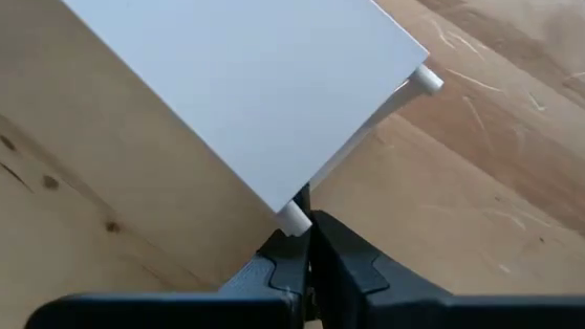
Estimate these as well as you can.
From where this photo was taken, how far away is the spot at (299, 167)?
7.7 cm
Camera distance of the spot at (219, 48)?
7.8 cm
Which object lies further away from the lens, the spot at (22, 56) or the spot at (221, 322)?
The spot at (22, 56)
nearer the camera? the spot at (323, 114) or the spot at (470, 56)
The spot at (323, 114)
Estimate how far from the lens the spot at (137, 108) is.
12.4 cm
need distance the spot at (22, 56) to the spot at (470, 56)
17.3 cm
